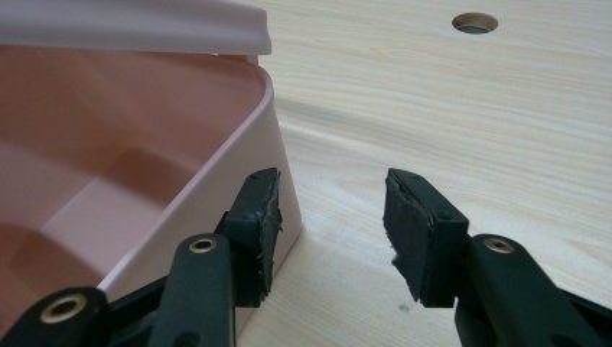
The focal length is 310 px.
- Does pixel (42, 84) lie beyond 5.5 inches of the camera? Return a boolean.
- True
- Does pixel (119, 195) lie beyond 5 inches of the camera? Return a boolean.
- True
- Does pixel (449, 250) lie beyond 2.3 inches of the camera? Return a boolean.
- True
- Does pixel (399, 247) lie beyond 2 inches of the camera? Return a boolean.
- True
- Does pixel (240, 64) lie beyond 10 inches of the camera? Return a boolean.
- False
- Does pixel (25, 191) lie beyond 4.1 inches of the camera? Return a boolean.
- True
